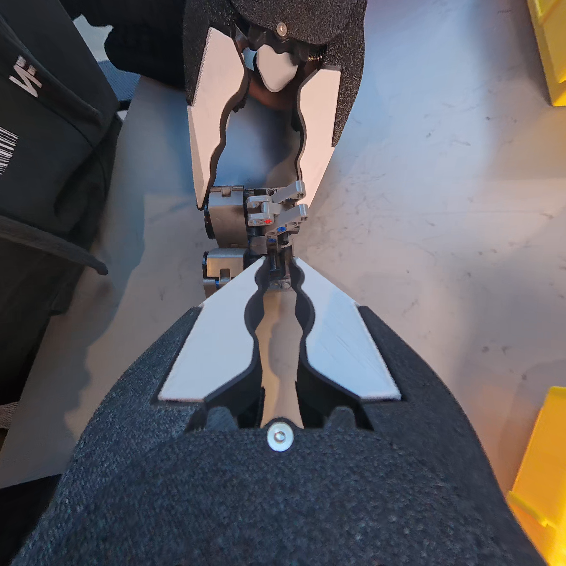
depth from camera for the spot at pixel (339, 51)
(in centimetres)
14.2 cm
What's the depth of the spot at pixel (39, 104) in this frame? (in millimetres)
172 mm
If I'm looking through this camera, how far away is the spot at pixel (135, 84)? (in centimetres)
28.9 cm
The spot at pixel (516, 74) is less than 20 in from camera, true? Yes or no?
Yes
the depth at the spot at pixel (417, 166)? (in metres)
0.206 m
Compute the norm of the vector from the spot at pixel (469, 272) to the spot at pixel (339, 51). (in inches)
6.8 in
